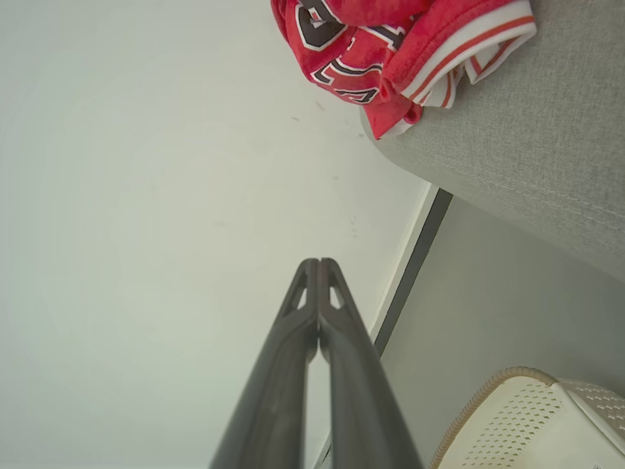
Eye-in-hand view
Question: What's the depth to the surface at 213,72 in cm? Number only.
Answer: 54.3

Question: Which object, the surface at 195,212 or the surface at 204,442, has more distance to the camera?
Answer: surface at 204,442

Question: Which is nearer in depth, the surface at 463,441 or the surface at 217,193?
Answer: surface at 463,441

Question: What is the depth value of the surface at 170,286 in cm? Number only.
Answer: 69.2

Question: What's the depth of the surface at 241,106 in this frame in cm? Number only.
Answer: 57.0

